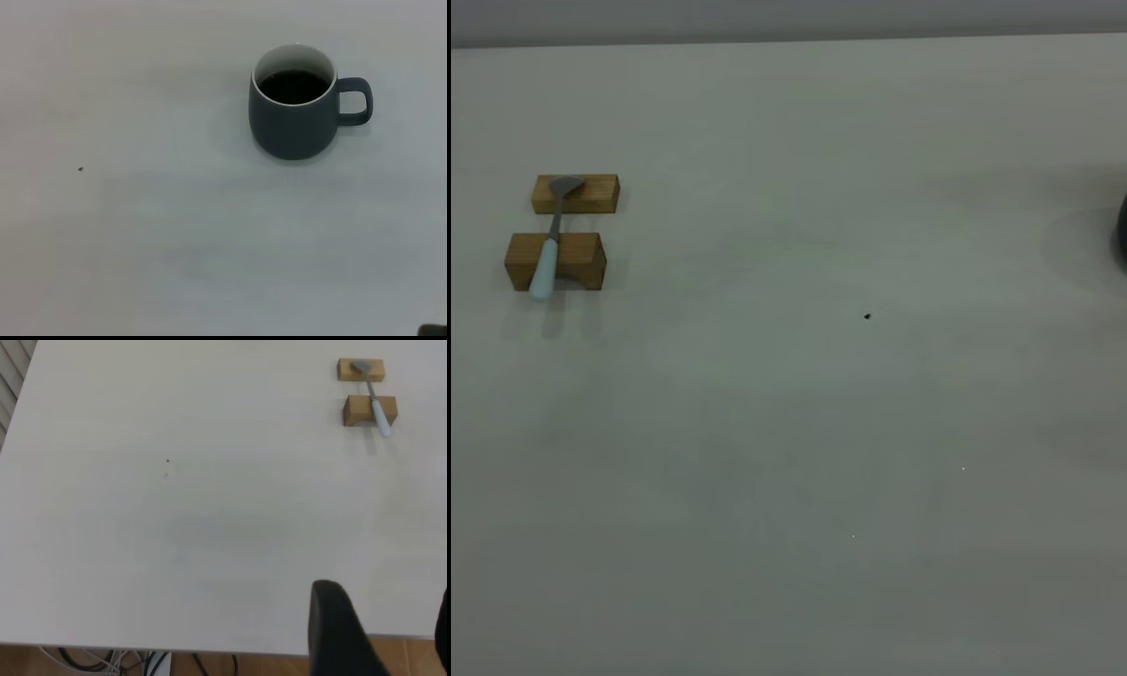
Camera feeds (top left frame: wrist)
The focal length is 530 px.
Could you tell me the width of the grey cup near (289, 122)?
Approximately 10.2 cm
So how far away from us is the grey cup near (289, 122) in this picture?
Approximately 50.8 cm
